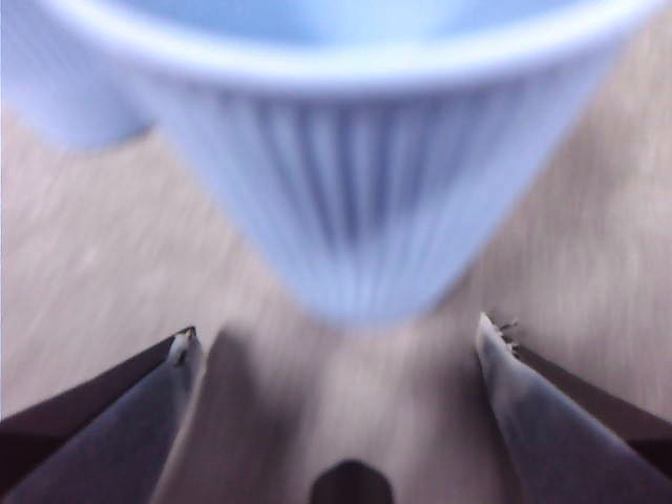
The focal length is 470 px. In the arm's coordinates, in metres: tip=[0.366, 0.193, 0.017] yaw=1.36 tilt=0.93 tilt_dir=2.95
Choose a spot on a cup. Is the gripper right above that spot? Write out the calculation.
Cup: pixel (357, 210)
Where the gripper would land: (343, 341)
Offset right in the picture ~ 0.002 m
Offset up in the picture ~ -0.007 m, after correcting for the viewing angle (in raw pixels, the point is above the landing spot)
Picture right, in the arm's axes = (cos(yaw), sin(yaw)) = (cos(1.36), sin(1.36)) = (0.209, 0.978)
Picture up, in the arm's axes = (-sin(yaw), cos(yaw)) = (-0.978, 0.209)
Move = offset right * picture right + offset up * picture up = 0.002 * (0.209, 0.978) + (-0.007) * (-0.978, 0.209) = (0.007, 0.000) m
Goal = tip + move = (0.366, 0.193) + (0.007, 0.000) = (0.373, 0.193) m
Length of the move = sqrt(0.007**2 + 0.000**2) = 0.007 m
Lined up (within 0.02 m)? 0.007 < 0.02, so yes
